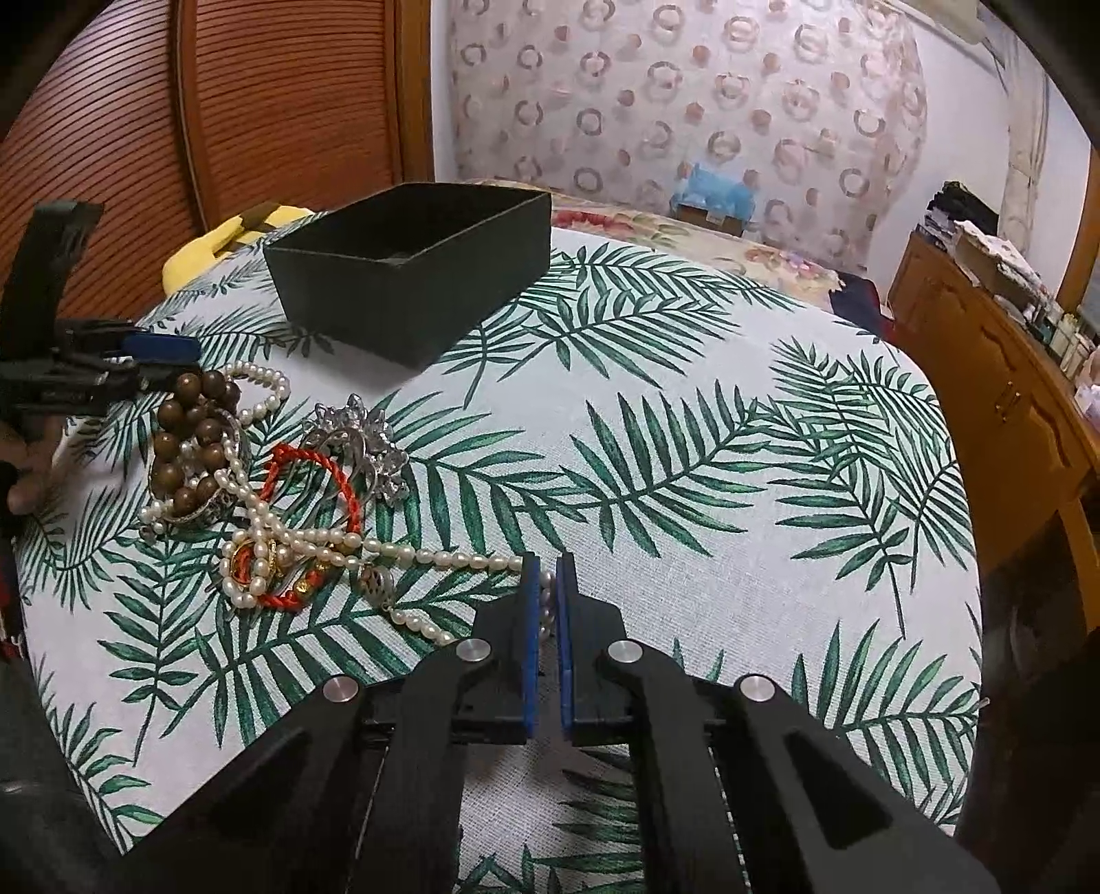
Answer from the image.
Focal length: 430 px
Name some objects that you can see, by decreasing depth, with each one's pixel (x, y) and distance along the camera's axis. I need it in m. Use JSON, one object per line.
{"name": "black box", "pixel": [401, 274], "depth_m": 0.152}
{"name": "red braided bracelet", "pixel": [283, 454], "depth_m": 0.149}

